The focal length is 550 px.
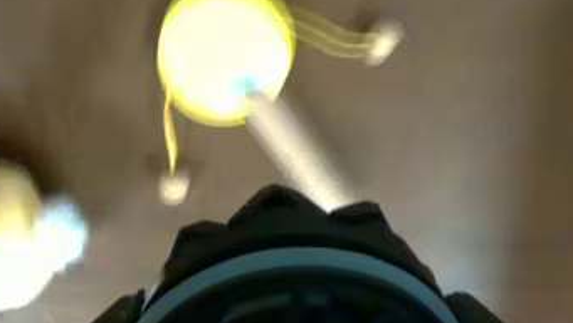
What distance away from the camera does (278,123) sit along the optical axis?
21.1 centimetres

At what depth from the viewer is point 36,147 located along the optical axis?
22.3cm

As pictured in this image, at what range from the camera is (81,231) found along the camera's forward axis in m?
0.21

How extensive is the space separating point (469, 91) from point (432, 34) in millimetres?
29

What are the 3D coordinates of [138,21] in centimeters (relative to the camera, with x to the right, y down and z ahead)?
(-5.8, -5.6, 21.4)

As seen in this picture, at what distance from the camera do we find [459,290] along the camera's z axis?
0.24 metres

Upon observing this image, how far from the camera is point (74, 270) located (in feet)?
0.77

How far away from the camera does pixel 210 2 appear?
0.20 metres

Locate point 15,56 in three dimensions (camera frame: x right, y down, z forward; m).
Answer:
(-0.107, -0.042, 0.215)

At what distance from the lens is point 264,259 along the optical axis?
73mm

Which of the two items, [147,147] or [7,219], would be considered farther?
[147,147]

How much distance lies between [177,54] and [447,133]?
11.5 cm

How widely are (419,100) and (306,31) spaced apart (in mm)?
55

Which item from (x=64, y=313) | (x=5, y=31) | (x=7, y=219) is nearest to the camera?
(x=7, y=219)

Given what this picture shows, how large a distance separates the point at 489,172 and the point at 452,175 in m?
0.02

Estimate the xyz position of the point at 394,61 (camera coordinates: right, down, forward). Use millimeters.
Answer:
(44, -41, 221)

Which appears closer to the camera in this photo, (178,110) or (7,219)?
(7,219)

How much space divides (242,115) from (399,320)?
0.15m

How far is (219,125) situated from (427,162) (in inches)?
3.49

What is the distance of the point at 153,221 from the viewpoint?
0.758 feet

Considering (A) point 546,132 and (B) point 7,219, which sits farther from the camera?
(A) point 546,132

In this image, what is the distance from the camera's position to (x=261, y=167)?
0.23 meters

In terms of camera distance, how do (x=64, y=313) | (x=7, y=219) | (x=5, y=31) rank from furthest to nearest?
(x=64, y=313)
(x=5, y=31)
(x=7, y=219)
